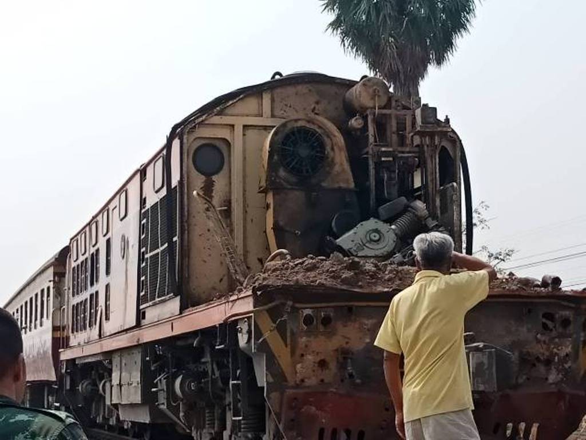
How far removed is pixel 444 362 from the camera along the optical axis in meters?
4.59

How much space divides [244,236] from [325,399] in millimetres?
2413

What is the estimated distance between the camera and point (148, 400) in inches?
372

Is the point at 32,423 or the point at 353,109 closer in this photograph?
the point at 32,423

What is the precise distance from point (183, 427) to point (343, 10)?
1572 cm

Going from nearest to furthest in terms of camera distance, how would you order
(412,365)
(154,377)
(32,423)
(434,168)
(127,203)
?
1. (32,423)
2. (412,365)
3. (434,168)
4. (154,377)
5. (127,203)

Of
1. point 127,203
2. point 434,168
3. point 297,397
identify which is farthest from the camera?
point 127,203

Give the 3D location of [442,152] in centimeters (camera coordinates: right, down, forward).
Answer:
(133, -60, 814)

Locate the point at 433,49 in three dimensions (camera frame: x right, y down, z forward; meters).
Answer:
(3.37, -4.08, 21.98)

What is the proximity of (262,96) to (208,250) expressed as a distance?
4.79 feet

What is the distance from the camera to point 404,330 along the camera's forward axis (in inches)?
185

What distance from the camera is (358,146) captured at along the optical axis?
26.5ft

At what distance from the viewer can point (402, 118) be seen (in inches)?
316

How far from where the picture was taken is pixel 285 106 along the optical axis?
8.26 meters

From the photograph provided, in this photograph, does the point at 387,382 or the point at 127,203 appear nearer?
the point at 387,382

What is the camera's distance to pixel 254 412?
6.52 m

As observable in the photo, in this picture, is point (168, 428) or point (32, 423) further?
point (168, 428)

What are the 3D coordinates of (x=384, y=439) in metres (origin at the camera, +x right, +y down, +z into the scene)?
(0.59, 1.40, 5.85)

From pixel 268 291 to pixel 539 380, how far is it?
1.89 metres

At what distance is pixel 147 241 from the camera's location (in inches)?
384

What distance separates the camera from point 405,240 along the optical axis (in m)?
7.48

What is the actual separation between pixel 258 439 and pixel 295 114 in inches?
120

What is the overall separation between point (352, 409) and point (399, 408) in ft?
3.43
